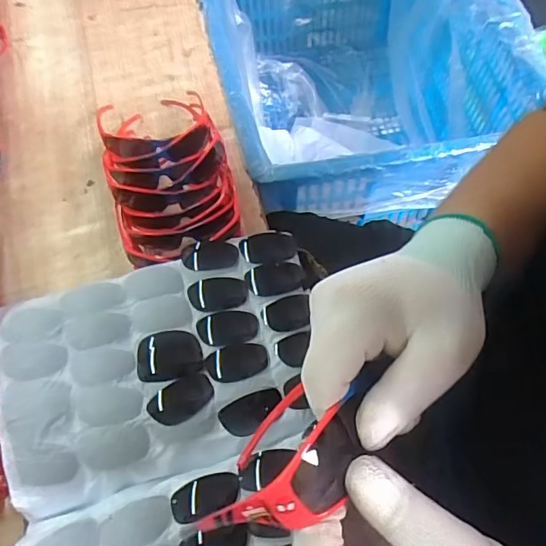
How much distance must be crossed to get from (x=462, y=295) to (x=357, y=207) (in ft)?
1.698

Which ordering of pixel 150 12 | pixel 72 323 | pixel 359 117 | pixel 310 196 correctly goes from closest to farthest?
pixel 72 323 < pixel 310 196 < pixel 150 12 < pixel 359 117

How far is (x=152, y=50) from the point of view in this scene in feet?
2.508

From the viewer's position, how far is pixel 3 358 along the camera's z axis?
457 millimetres

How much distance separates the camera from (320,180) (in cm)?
66.9

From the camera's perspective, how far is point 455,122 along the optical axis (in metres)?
1.006

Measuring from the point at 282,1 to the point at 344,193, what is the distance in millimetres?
678

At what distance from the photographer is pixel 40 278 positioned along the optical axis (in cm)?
61.2

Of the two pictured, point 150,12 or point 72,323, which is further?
point 150,12

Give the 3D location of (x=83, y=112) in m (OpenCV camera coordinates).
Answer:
(-0.260, -0.224, 0.718)

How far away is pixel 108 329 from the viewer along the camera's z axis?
18.32 inches

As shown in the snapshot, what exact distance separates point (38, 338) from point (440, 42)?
0.838m

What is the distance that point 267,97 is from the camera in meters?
1.170

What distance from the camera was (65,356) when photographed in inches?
17.94

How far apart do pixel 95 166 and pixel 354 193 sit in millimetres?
358

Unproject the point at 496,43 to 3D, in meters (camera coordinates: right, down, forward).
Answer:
(0.364, -0.372, 0.776)

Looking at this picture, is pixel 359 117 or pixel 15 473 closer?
pixel 15 473

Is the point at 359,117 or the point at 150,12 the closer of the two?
the point at 150,12

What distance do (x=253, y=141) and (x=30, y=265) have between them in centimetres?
31.8

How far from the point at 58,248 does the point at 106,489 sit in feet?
1.042

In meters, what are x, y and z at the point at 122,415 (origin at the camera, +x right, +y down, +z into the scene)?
(-0.125, 0.121, 0.430)

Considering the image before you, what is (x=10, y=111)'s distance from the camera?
0.730m

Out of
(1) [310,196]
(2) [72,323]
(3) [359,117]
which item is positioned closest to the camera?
(2) [72,323]
